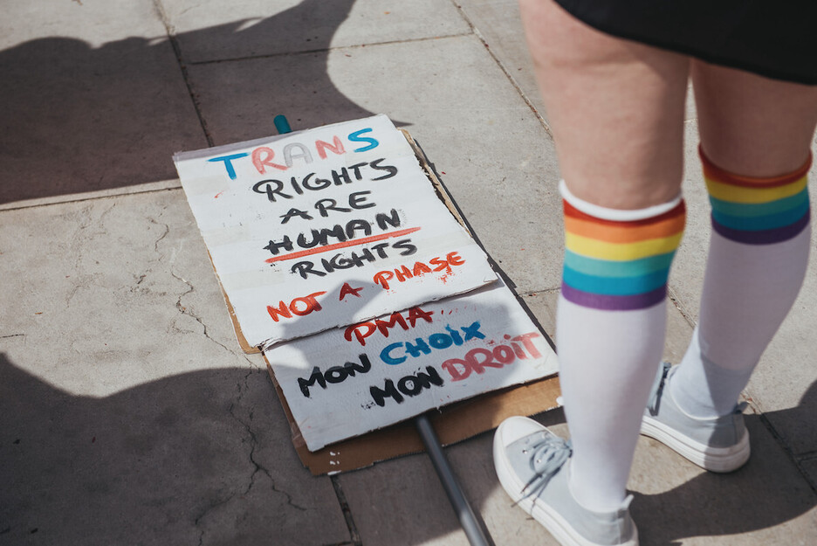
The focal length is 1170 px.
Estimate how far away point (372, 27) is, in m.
2.660
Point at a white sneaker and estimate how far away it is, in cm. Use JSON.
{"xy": [551, 490], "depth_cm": 149.5}
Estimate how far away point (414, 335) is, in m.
1.777
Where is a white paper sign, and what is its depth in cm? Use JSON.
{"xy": [326, 228], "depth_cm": 196.7}
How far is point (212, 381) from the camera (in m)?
1.746
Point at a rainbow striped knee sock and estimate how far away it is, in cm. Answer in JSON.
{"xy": [611, 335], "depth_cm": 126.1}
